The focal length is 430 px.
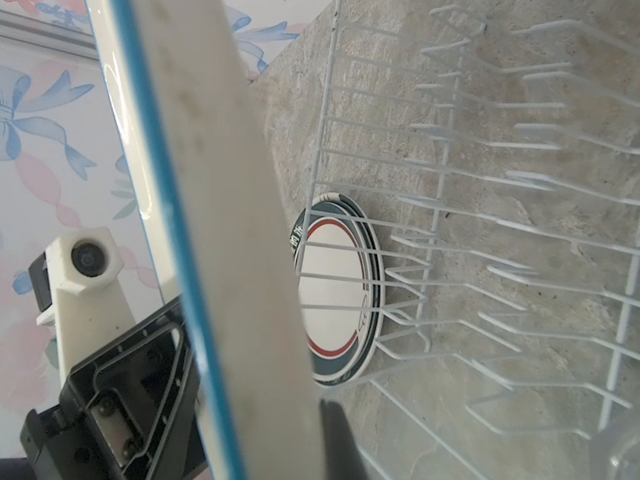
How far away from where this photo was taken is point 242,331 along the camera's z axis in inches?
2.48

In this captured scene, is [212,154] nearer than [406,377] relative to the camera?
Yes

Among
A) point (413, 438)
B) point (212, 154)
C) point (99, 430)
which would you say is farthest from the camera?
point (413, 438)

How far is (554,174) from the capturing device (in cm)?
30.9

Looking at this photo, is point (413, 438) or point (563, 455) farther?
point (413, 438)

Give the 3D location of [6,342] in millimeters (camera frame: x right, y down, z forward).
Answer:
(-433, 129, 588)

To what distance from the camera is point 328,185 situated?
21.66 inches

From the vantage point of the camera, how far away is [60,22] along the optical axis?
0.627 m

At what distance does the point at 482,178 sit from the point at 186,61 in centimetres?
32.9

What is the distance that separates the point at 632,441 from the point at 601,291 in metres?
0.128

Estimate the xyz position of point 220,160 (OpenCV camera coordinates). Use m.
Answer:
(-0.015, -0.011, 0.061)

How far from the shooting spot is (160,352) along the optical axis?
0.207m

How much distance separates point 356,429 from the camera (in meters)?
0.479

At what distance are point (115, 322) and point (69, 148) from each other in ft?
1.759

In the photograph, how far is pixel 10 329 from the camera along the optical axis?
59.3 cm

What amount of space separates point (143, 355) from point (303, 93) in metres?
0.490

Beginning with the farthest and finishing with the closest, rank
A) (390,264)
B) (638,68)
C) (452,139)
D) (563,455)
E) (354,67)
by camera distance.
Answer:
(354,67) > (390,264) > (452,139) > (563,455) > (638,68)

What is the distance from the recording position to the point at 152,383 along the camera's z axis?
206mm

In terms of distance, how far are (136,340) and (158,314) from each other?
0.016 meters

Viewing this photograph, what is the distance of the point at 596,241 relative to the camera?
0.281 meters

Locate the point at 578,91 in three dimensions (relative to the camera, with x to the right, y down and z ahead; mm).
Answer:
(176, -97, 296)

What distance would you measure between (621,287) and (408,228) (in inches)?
7.22

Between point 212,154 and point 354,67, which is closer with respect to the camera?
point 212,154
